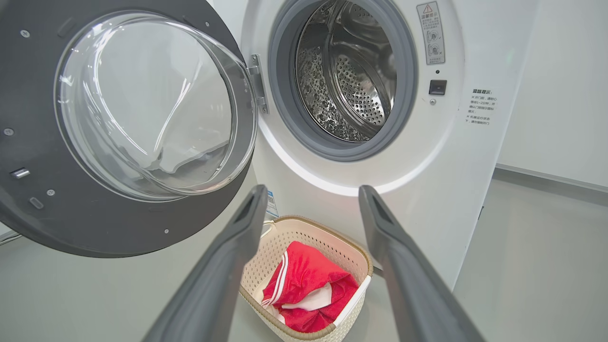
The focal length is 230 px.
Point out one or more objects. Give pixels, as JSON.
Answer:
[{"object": "basket", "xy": [352, 247]}, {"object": "perforated steel drum", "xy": [352, 80]}]

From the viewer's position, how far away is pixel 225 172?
45.1cm
